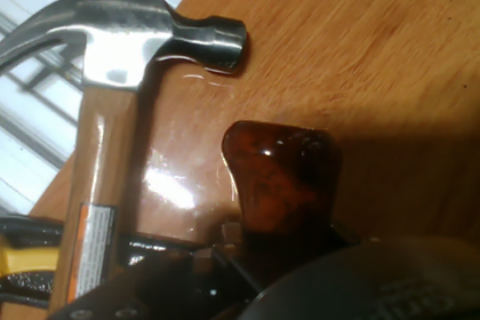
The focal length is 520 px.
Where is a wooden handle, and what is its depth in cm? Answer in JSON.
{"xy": [108, 118], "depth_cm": 26.2}
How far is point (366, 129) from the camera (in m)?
0.29
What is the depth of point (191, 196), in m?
0.30
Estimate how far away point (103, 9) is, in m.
0.26
